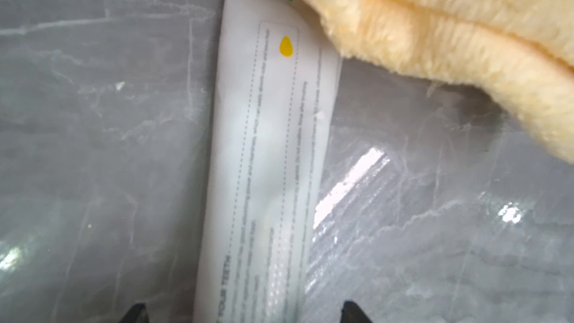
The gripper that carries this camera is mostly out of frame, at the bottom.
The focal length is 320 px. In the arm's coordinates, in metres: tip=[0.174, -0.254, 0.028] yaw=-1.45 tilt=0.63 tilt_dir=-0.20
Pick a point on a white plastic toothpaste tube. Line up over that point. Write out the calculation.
White plastic toothpaste tube: at (269, 180)
Spot straight below the gripper: (249, 320)
Error right in the image ~ 0.007 m
Error up in the image ~ 0.038 m
Image right, in the arm's axes = (cos(yaw), sin(yaw)) = (cos(-1.45), sin(-1.45)) = (0.121, -0.993)
Image up, in the arm's axes = (-sin(yaw), cos(yaw)) = (0.993, 0.121)
Move = error right * image right + error up * image up = 0.007 * (0.121, -0.993) + 0.038 * (0.993, 0.121) = (0.039, -0.002) m
New position = tip + move = (0.174, -0.254) + (0.039, -0.002) = (0.213, -0.256) m
Length of the move = sqrt(0.039**2 + (-0.002)**2) = 0.039 m
Lined up before the move (within 0.02 m)? 0.039 >= 0.02, so no
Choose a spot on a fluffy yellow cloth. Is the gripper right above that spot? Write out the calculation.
Fluffy yellow cloth: at (467, 22)
Spot straight below the gripper: (249, 320)
Error right in the image ~ 0.054 m
Error up in the image ~ 0.078 m
Image right, in the arm's axes = (cos(yaw), sin(yaw)) = (cos(-1.45), sin(-1.45)) = (0.121, -0.993)
Image up, in the arm's axes = (-sin(yaw), cos(yaw)) = (0.993, 0.121)
Move = error right * image right + error up * image up = 0.054 * (0.121, -0.993) + 0.078 * (0.993, 0.121) = (0.084, -0.044) m
New position = tip + move = (0.174, -0.254) + (0.084, -0.044) = (0.258, -0.298) m
Length of the move = sqrt(0.084**2 + (-0.044)**2) = 0.095 m
Lined up (within 0.02 m)? 0.095 >= 0.02, so no
